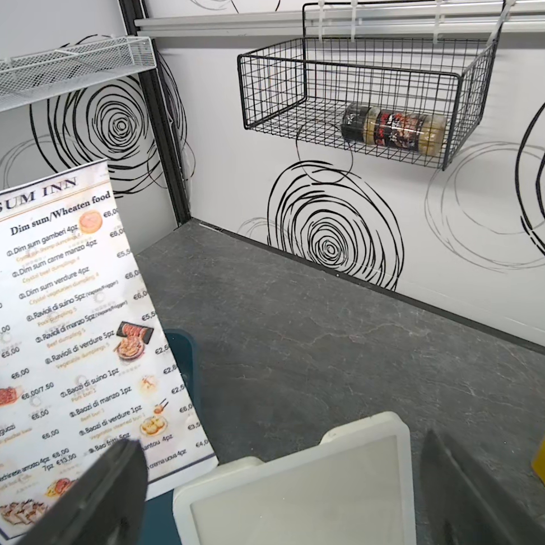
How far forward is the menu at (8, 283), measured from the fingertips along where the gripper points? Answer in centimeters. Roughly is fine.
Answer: About 12 cm.
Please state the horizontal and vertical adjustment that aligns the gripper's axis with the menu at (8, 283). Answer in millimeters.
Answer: 160 mm to the left / 30 mm down.
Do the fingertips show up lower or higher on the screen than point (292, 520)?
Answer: Higher.
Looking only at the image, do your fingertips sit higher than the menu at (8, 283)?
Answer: No.
